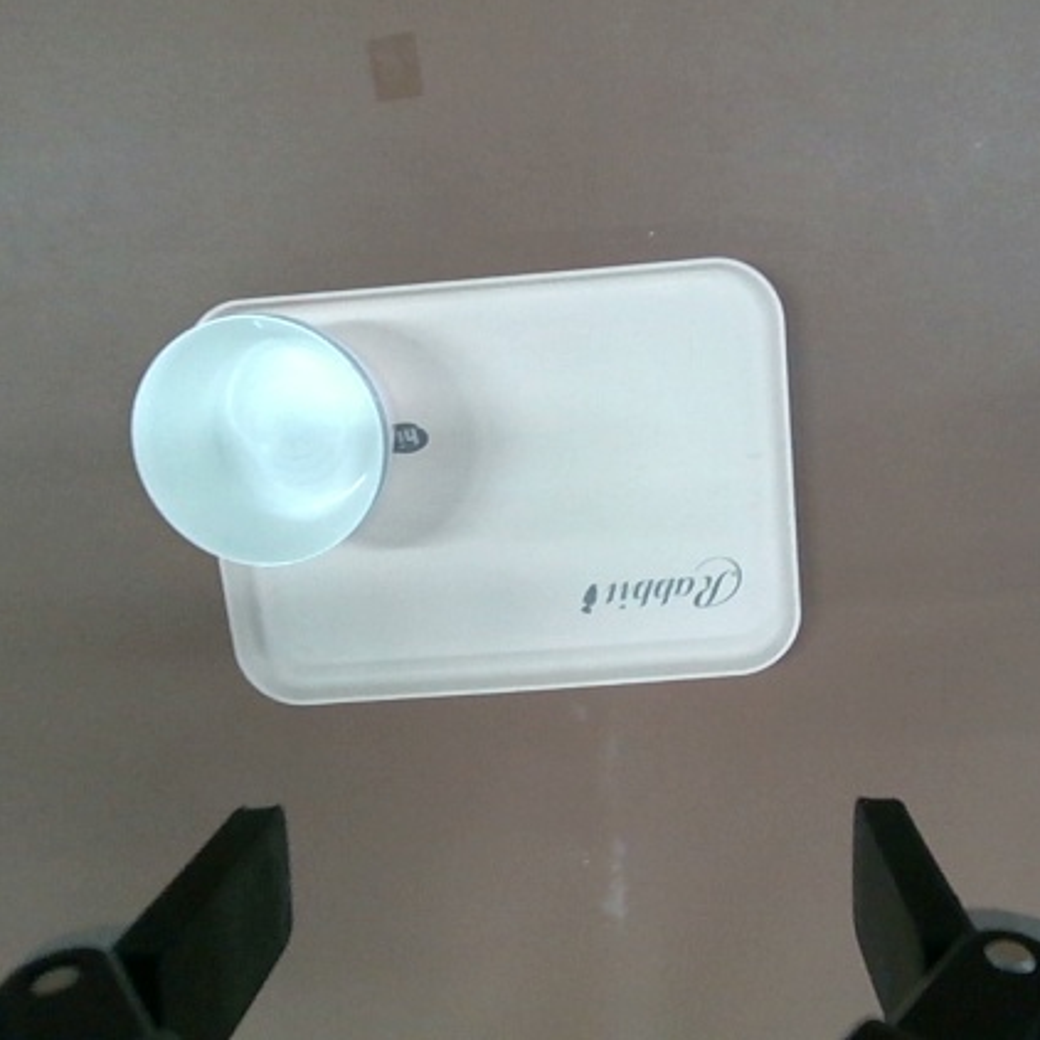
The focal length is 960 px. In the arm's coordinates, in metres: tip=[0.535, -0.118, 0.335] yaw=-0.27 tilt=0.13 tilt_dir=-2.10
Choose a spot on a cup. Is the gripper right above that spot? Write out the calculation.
Cup: pixel (264, 437)
Going straight down, the gripper lands at: (637, 440)
Gap right in the picture ≈ -0.192 m
Gap up in the picture ≈ 0.006 m
Picture right, in the arm's axes = (cos(yaw), sin(yaw)) = (cos(-0.27), sin(-0.27)) = (0.964, -0.267)
Picture up, in the arm's axes = (-sin(yaw), cos(yaw)) = (0.267, 0.964)
Move = gap right * picture right + gap up * picture up = -0.192 * (0.964, -0.267) + 0.006 * (0.267, 0.964) = (-0.183, 0.057) m
New position = tip + move = (0.535, -0.118) + (-0.183, 0.057) = (0.352, -0.061) m
Length of the move = sqrt((-0.183)^2 + 0.057^2) = 0.192 m
Lined up (within 0.02 m)? 0.192 >= 0.02, so no
